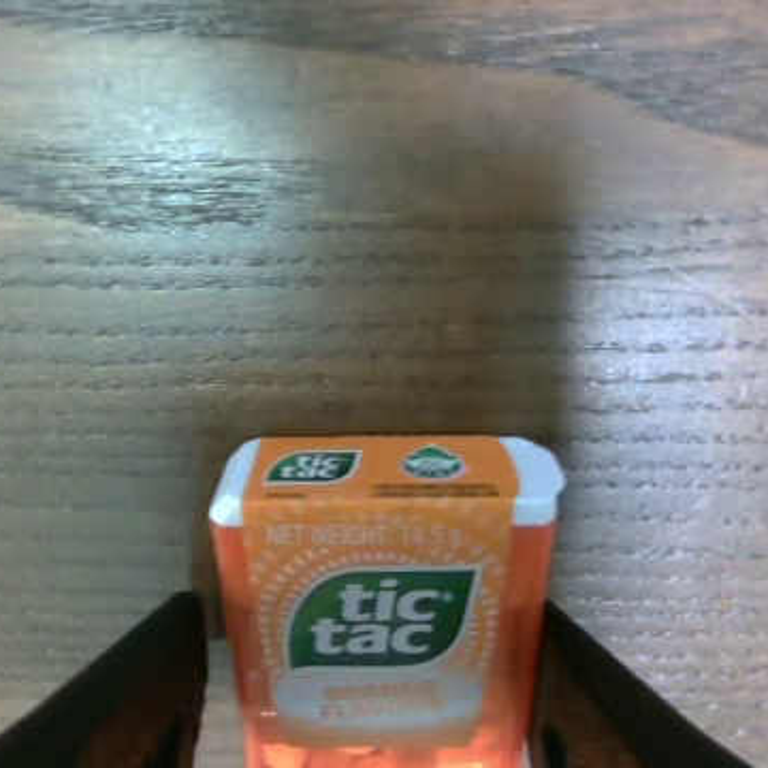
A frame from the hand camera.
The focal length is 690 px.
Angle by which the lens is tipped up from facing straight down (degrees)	22
